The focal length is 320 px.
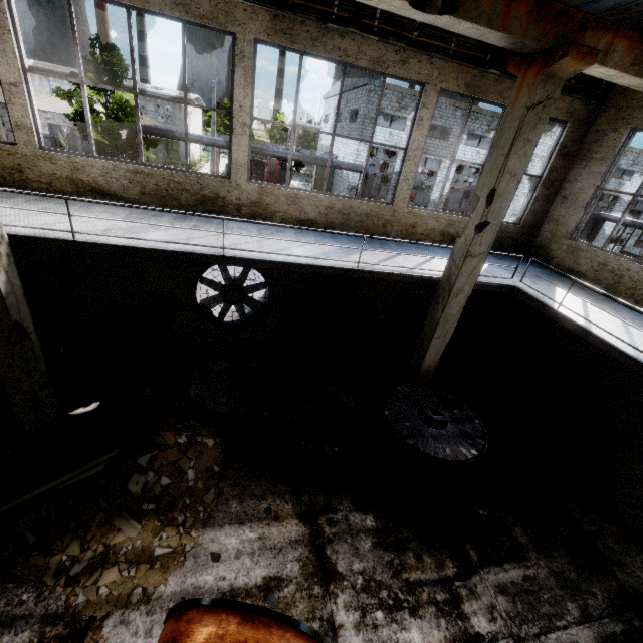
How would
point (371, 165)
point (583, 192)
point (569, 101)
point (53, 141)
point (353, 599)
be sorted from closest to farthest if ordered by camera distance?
1. point (353, 599)
2. point (569, 101)
3. point (583, 192)
4. point (53, 141)
5. point (371, 165)

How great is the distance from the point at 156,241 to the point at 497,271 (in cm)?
770

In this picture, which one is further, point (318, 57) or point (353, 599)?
point (318, 57)

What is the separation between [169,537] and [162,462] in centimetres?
119

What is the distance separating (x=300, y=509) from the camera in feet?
20.2

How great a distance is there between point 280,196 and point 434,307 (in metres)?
4.46

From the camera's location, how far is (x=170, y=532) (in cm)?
541

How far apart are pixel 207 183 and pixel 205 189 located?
0.14m

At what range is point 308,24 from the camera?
6270 mm

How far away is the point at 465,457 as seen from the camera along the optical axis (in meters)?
5.69

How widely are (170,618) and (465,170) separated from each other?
186 feet

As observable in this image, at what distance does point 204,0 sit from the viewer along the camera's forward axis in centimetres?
584

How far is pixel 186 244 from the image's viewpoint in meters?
5.57

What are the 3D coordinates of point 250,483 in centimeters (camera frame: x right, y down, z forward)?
(-142, 324, 643)

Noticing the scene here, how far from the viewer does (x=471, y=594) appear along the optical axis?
17.8 feet

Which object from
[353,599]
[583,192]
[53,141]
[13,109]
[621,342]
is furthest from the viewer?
[53,141]

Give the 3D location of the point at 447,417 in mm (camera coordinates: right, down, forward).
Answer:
(2552, 1942, 6508)

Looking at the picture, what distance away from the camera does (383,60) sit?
678 centimetres

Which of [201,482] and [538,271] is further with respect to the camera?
[538,271]

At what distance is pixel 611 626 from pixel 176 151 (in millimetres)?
39961

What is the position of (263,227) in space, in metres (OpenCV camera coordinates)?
(-1.41, -2.29, 7.84)

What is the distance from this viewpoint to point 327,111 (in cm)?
3984

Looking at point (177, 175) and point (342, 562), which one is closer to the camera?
point (342, 562)
